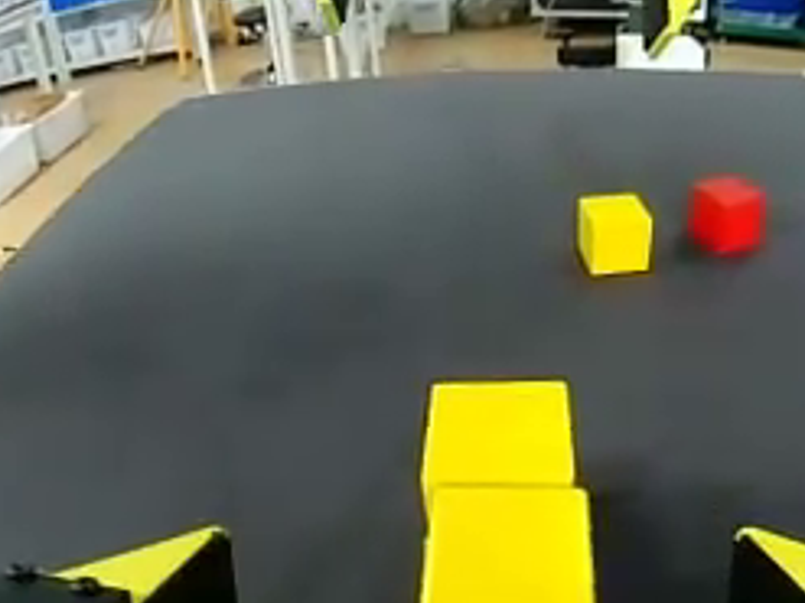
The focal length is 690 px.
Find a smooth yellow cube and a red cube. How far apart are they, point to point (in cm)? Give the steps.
Smooth yellow cube: at (497, 435), depth ~ 14.2 cm
Red cube: at (728, 210), depth ~ 34.9 cm
Difference across the image ~ 14.1 cm
Depth difference = 34.9 - 14.2 = 20.7 cm
Distance = sqrt(difference across the image**2 + depth difference**2) = sqrt(14.1**2 + 20.7**2) = 25.0 cm
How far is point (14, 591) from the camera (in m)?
0.06
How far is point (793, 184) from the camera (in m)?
0.43
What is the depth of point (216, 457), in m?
0.25
